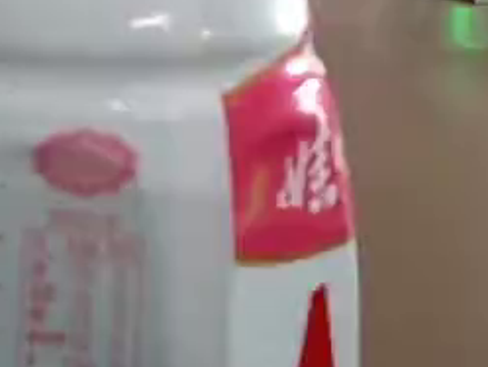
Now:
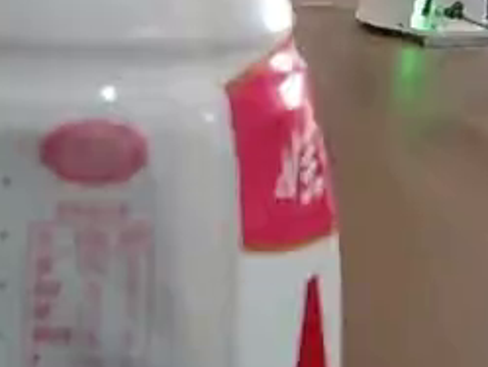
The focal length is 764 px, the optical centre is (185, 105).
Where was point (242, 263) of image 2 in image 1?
moved
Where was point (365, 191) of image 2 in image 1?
[376, 86]
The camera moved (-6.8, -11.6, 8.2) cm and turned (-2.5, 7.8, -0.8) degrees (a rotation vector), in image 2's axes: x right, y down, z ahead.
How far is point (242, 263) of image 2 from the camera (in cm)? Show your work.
In image 1: it moved, so can't triangulate
Depth by eye ~ 8.7 cm
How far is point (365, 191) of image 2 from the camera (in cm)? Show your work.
In image 1: (376, 86)
Lens distortion: small
Without the rotation = (376, 86) rotated by (2.5, -7.8, 0.8) degrees = (269, 55)
Parallax in y = 55 - 191 = -136 px
Pixels from centre = 55 - 105 = -50 px
Depth = (focal length * move down - pixels from centre * move ahead) / parallax = (764 * (-11.6) - (-50) * 8.2) / (-136) = (-8862.4 - (-410)) / (-136) = -8452.4 / (-136) = 62.1 cm
